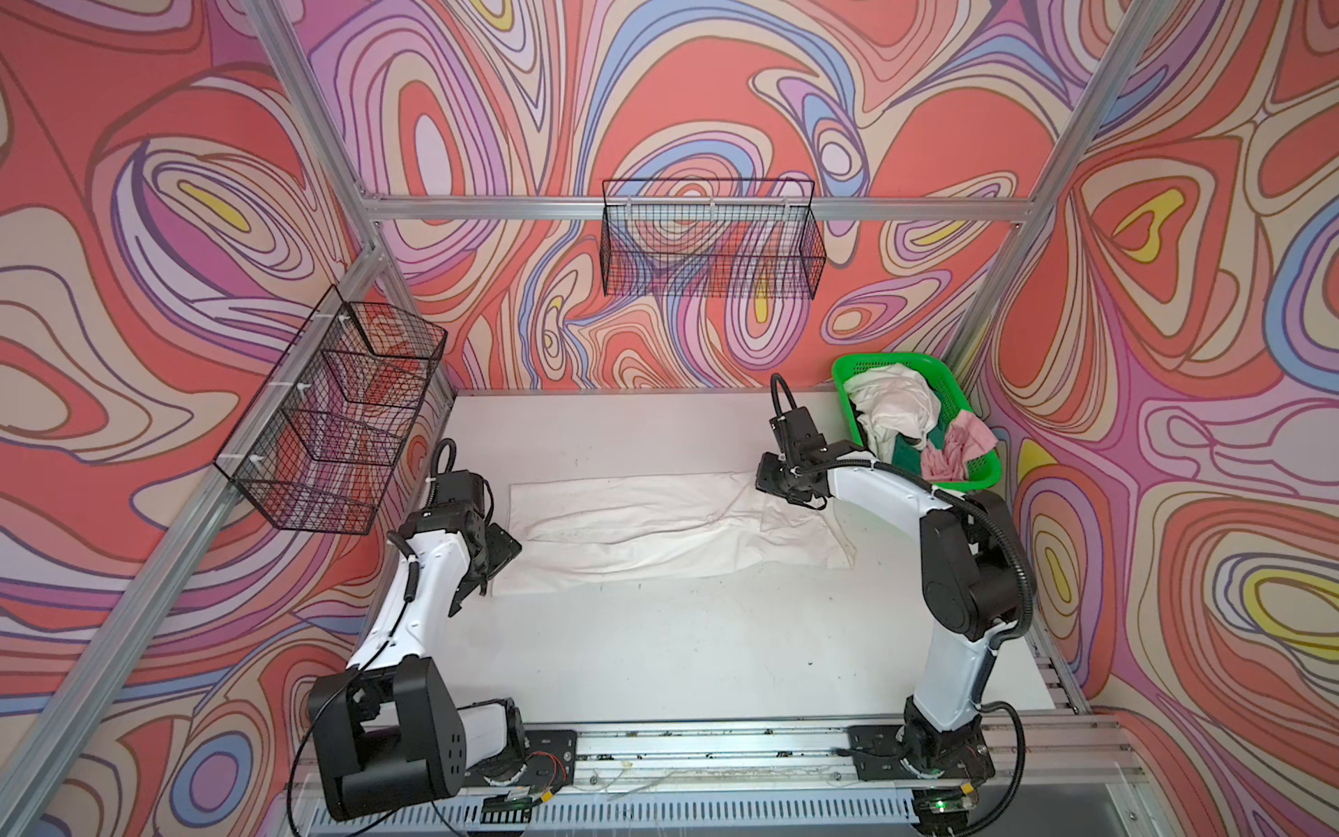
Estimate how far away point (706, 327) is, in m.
1.159
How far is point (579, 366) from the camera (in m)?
1.223
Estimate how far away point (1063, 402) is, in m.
0.872
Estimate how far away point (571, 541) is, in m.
0.980
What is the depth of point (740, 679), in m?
0.825
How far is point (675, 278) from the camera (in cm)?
107.4
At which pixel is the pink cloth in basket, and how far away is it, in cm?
(966, 437), 103.8 cm
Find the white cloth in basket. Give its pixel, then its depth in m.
(888, 401), 1.064 m
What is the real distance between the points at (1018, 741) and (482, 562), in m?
0.788
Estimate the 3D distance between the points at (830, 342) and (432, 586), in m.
0.992
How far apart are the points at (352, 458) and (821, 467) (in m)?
0.691
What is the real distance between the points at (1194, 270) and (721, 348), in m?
0.781
